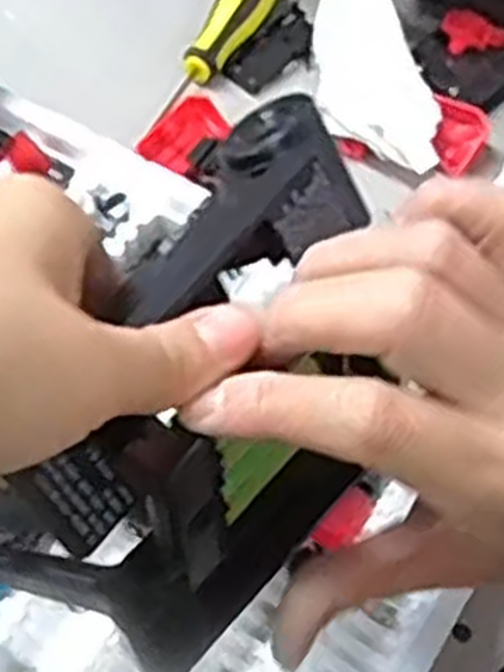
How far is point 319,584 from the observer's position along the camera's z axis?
0.27m

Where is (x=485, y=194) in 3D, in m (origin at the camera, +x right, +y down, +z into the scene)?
(0.055, -0.033, 0.251)

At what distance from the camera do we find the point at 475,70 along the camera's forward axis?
560 millimetres

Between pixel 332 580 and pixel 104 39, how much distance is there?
42.4 centimetres

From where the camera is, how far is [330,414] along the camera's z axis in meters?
0.22

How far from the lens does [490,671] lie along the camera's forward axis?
1.288 ft

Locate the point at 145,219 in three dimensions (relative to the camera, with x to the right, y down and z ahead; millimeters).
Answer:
(-49, -51, 466)

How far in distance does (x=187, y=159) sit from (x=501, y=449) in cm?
32.6

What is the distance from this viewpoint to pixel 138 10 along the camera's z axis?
1.976 ft

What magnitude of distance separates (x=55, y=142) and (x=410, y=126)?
0.560 feet

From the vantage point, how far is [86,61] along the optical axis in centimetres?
61.0

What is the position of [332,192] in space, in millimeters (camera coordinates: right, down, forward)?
(21, -37, 276)

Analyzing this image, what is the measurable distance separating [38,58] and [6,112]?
0.470ft

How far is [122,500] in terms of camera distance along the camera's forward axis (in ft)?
0.77

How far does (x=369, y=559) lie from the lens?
0.27 meters

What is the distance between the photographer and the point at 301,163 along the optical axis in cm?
26.9

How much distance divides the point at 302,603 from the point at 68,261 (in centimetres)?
11.9
